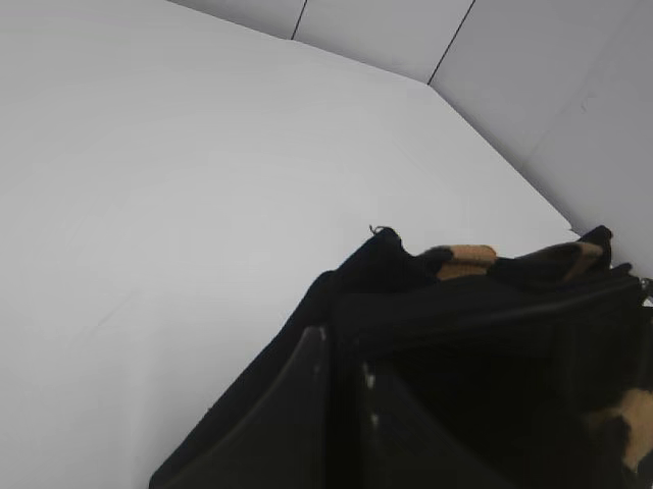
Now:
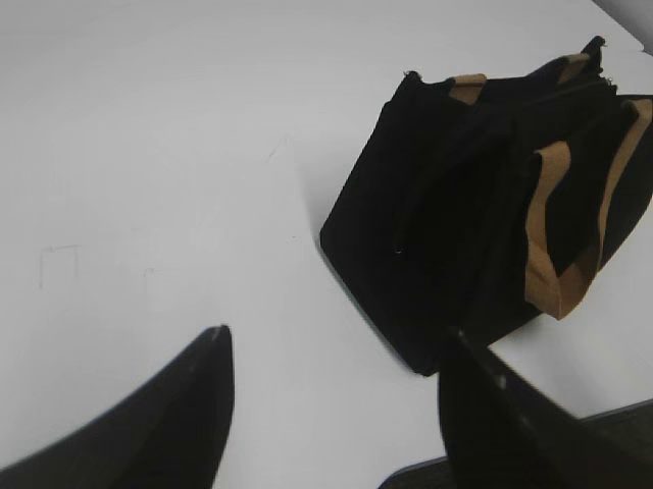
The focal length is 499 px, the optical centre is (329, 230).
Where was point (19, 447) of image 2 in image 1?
out of view
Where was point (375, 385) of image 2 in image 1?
out of view
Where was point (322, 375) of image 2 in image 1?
out of view
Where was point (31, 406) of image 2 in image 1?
out of view
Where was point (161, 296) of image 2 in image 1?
out of view
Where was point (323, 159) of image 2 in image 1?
[82, 303]
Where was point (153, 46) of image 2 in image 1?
out of view
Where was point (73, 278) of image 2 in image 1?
out of view
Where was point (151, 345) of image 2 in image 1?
out of view
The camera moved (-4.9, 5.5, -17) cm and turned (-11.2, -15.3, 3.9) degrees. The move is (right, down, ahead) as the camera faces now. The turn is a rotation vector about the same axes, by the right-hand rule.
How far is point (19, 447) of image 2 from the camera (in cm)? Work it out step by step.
Same point in image 1: out of view, so can't triangulate
Estimated depth ≈ 26.4 cm
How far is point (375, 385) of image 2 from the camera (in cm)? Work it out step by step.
Same point in image 1: out of view, so can't triangulate
Estimated depth ≈ 32.8 cm
